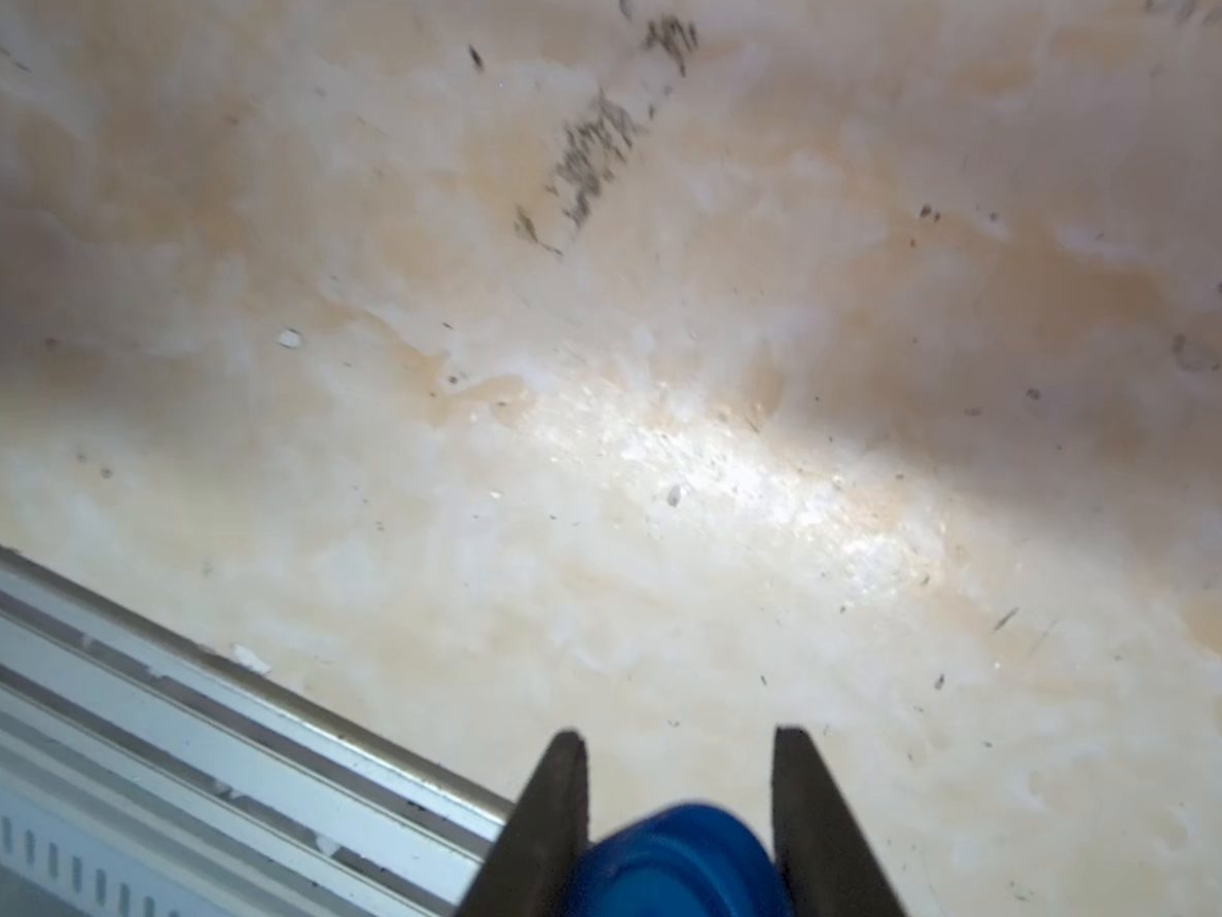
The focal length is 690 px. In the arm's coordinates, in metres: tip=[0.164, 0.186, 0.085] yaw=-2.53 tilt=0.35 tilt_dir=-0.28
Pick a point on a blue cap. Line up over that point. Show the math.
Blue cap: at (670, 914)
Spot straight below the gripper: (687, 782)
Error right in the picture ≈ 0.003 m
Error up in the picture ≈ 0.003 m
Picture right, in the arm's axes = (cos(yaw), sin(yaw)) = (cos(-2.53), sin(-2.53)) = (-0.819, -0.574)
Picture up, in the arm's axes = (-sin(yaw), cos(yaw)) = (0.574, -0.819)
Move = error right × picture right + error up × picture up = 0.003 × (-0.819, -0.574) + 0.003 × (0.574, -0.819) = (-0.001, -0.004) m
Target = tip + move = (0.164, 0.186) + (-0.001, -0.004) = (0.163, 0.182) m
Length of the move = √((-0.001)² + (-0.004)²) = 0.004 m
Lined up already (within 0.02 m)? 0.004 < 0.02, so yes
